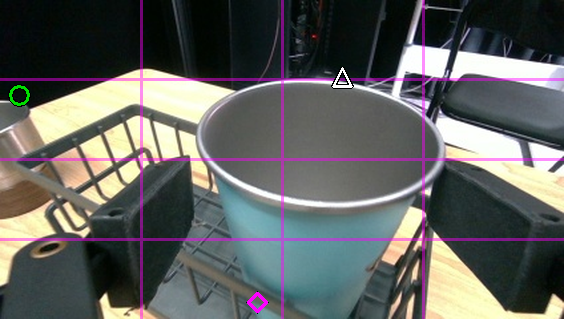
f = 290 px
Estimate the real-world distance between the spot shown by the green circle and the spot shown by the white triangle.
Straight-line distance, the spot shown by the green circle to the spot shown by the white triangle: 157.0 cm.
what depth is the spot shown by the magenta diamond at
Looking through the camera, the spot shown by the magenta diamond is about 11.5 cm away.
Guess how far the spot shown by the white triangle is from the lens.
Along the camera's viewing axis, the spot shown by the white triangle is 183.5 cm out.
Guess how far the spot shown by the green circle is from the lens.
The depth of the spot shown by the green circle is 98.4 cm.
